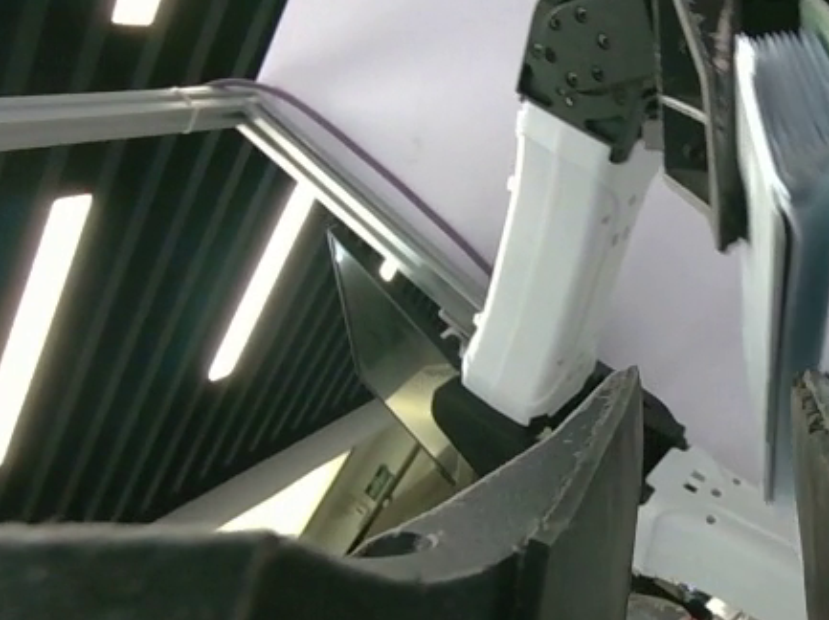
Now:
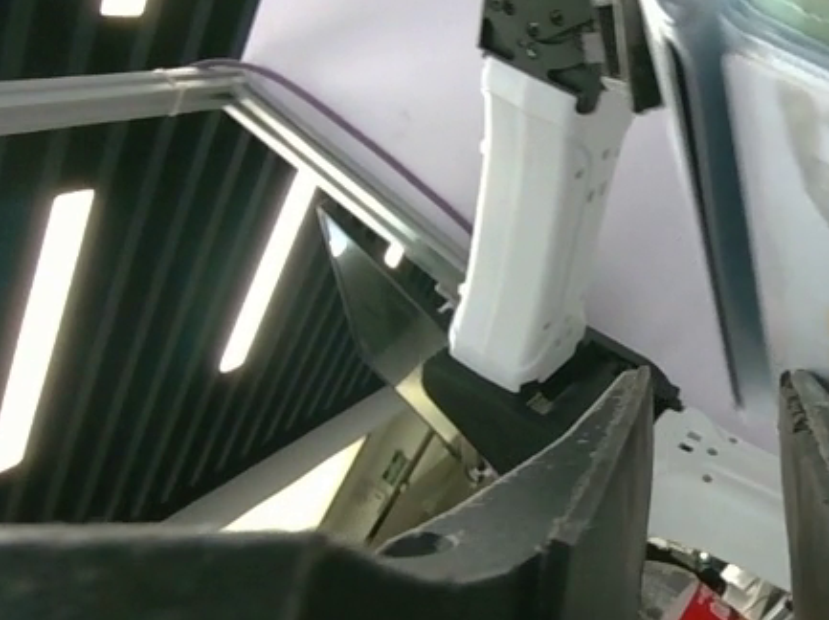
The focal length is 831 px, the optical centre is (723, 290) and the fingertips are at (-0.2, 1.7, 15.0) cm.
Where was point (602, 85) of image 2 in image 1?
[638, 138]
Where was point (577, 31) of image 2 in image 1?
[618, 87]
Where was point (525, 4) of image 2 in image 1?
[567, 55]
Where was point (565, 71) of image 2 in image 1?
[602, 122]
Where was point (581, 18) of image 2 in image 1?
[625, 76]
